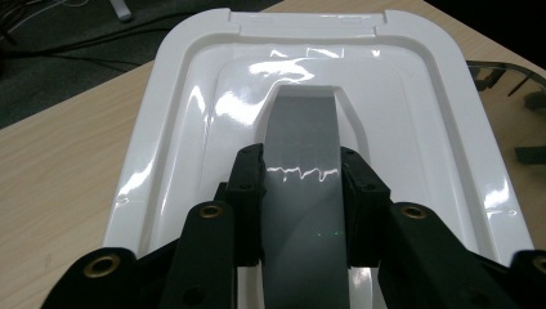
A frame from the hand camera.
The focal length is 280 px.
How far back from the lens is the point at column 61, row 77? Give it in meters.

1.326 m

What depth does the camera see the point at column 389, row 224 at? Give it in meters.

0.071 m

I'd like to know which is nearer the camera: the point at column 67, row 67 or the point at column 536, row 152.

the point at column 536, row 152

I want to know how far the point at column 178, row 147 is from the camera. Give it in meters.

0.145 m

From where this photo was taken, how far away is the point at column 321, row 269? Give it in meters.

0.079 m

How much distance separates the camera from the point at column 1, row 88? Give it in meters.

1.303 m

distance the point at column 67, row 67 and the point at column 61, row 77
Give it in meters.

0.067 m

